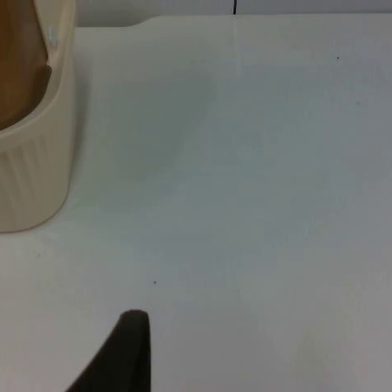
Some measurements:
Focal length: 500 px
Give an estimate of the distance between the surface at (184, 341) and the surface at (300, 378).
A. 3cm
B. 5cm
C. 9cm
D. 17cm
C.

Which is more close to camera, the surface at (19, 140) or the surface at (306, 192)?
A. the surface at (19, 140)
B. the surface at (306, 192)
A.

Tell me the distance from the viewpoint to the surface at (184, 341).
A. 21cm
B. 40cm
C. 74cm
B.

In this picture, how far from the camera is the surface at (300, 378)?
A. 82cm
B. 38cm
B.

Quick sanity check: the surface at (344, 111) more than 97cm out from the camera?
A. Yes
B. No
B.

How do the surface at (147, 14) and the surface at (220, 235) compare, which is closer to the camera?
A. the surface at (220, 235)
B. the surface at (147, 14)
A.

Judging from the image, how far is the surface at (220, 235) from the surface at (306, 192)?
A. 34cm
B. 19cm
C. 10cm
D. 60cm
C.

